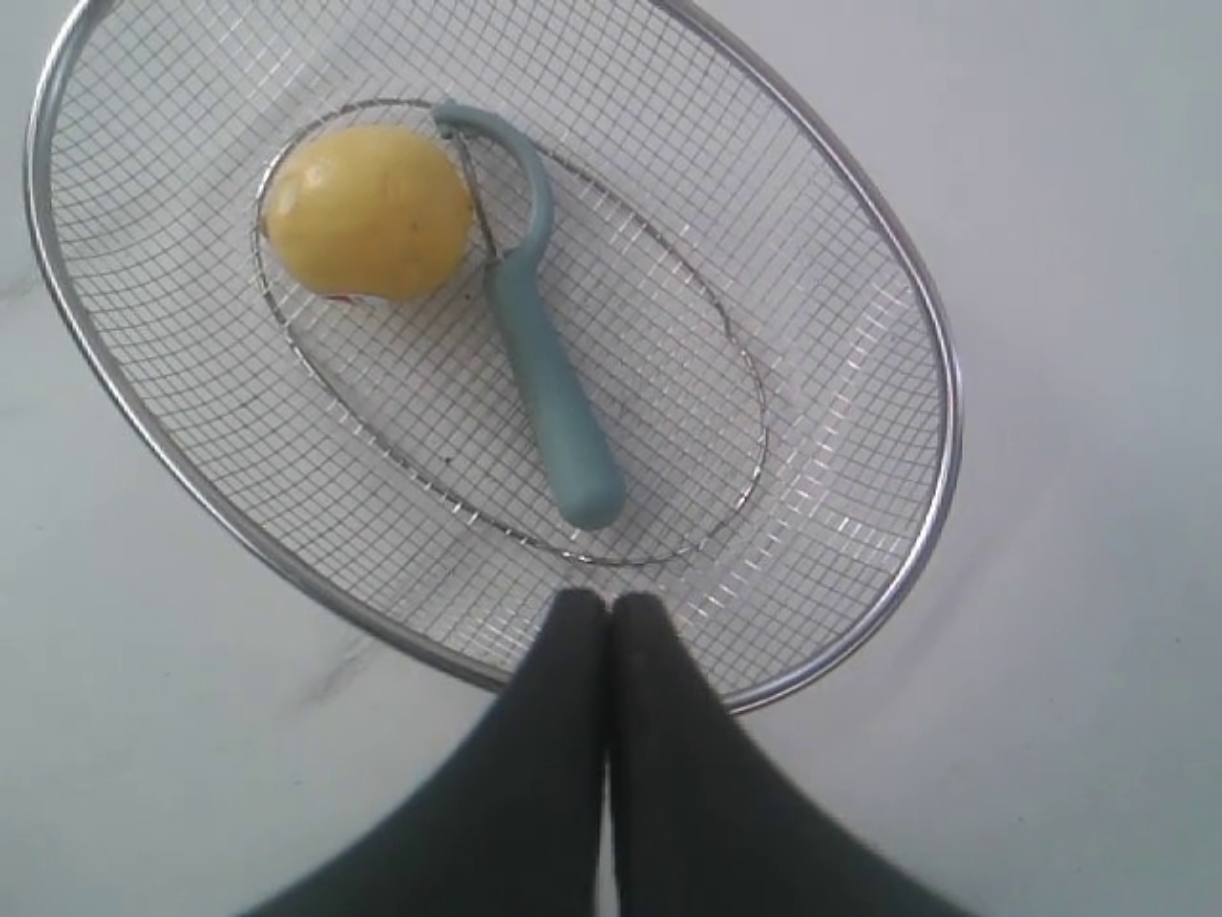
the yellow lemon distance to camera: 28.5 centimetres.
required jaw opening for the yellow lemon: 6.4 centimetres.
